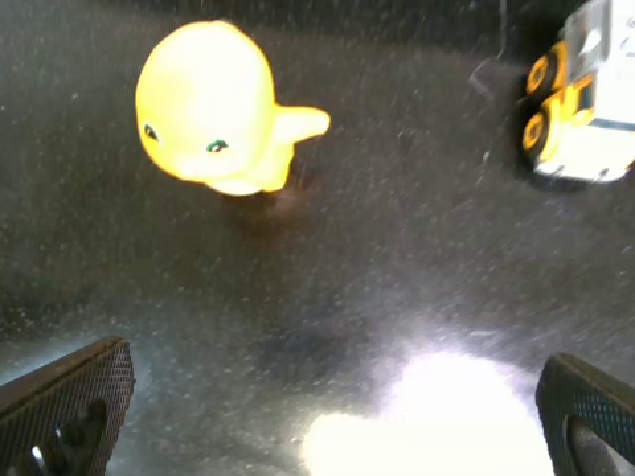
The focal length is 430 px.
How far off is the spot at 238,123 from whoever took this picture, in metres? Approx. 0.179 metres.
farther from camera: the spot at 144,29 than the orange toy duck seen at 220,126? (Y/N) Y.
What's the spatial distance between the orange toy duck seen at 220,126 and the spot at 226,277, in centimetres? Approx. 13.8 centimetres.
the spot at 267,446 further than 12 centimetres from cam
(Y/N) Y.
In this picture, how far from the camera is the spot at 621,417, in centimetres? Approx. 7.2 centimetres.
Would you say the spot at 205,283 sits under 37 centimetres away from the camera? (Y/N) Y.
